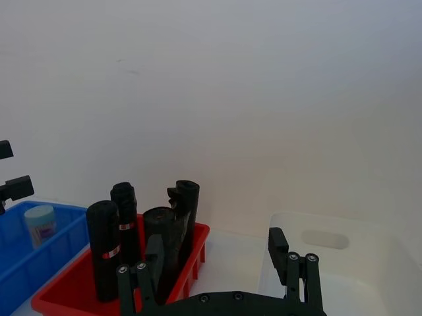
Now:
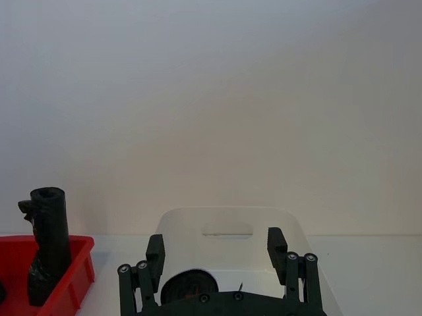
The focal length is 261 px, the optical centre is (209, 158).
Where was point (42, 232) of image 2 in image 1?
[181, 214]
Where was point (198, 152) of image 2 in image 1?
[300, 168]
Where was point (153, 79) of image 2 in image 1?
[271, 104]
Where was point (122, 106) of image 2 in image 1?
[241, 124]
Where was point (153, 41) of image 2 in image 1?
[277, 74]
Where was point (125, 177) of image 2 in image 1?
[233, 182]
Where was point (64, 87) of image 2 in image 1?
[199, 106]
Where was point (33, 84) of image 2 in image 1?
[176, 102]
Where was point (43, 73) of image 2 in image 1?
[186, 94]
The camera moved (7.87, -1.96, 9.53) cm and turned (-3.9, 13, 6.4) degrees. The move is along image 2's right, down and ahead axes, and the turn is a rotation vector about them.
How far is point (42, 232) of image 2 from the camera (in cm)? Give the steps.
Match in image 1: (181, 214)
Lens distortion: small
Corrected for the turn = (181, 214) rotated by (3.9, -13, -6.4) degrees = (125, 204)
Shift in x = 125 - 42 = 83 px
Pixels from centre = 125 - 209 = -84 px
Depth = (focal length · move right - pixels from centre · move ahead) / shift = (261 · 7.87 - (-84) · 9.53) / 83 = (2054.07 - (-800.52)) / 83 = 2854.59 / 83 = 34.4 cm
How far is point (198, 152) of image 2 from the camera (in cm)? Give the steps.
Match in image 1: (300, 168)
Lens distortion: small
Corrected for the turn = (300, 168) rotated by (3.9, -13, -6.4) degrees = (237, 144)
Shift in x = 237 - 198 = 39 px
Pixels from centre = 237 - 209 = 28 px
Depth = (focal length · move right - pixels from centre · move ahead) / shift = (261 · 7.87 - 28 · 9.53) / 39 = (2054.07 - 266.84) / 39 = 1787.23 / 39 = 45.8 cm
